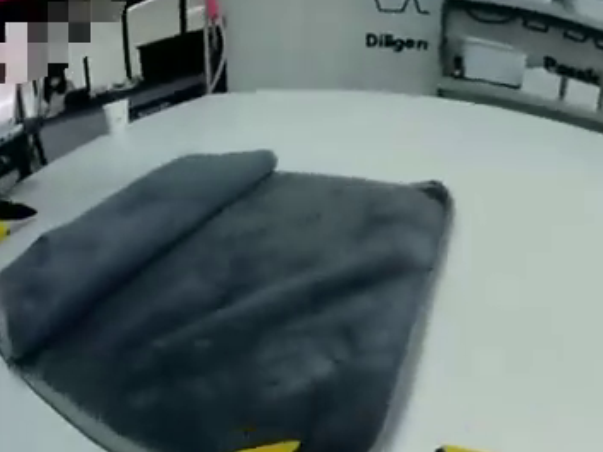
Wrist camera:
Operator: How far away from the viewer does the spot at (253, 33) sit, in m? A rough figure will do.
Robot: The spot at (253, 33) sits about 2.69 metres away.
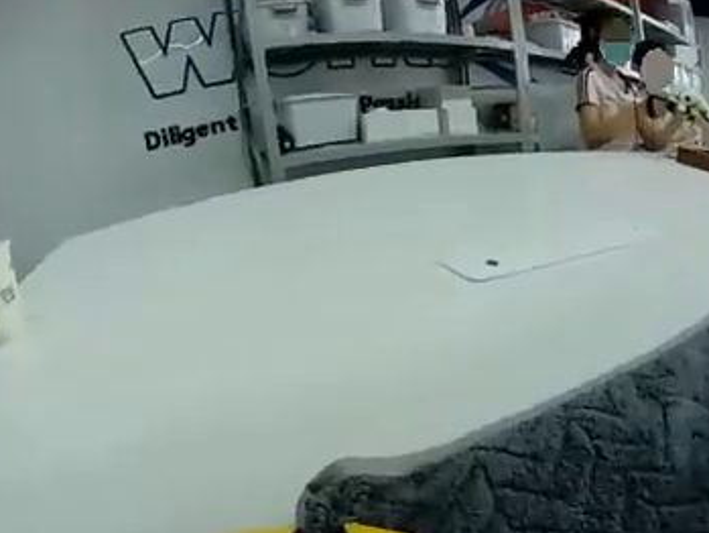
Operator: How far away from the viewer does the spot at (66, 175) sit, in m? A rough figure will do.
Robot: The spot at (66, 175) sits about 1.97 metres away.
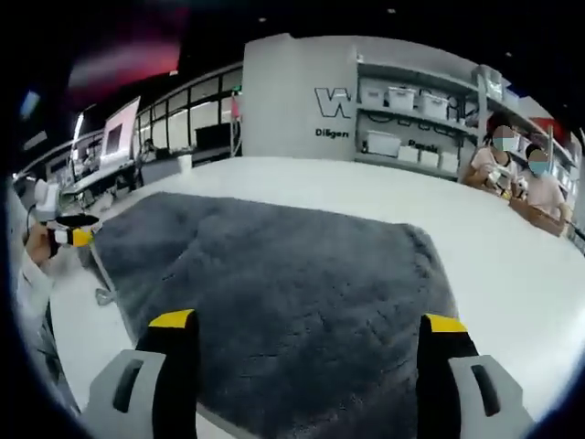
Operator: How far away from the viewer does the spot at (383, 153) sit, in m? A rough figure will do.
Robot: The spot at (383, 153) sits about 2.02 metres away.
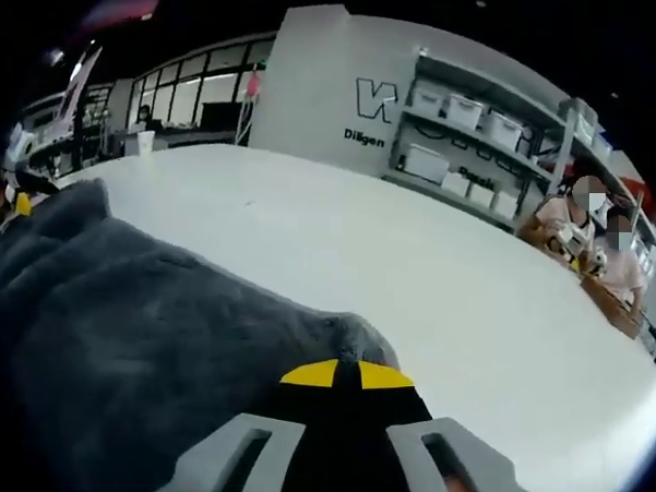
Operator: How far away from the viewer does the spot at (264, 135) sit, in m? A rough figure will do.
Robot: The spot at (264, 135) sits about 2.57 metres away.
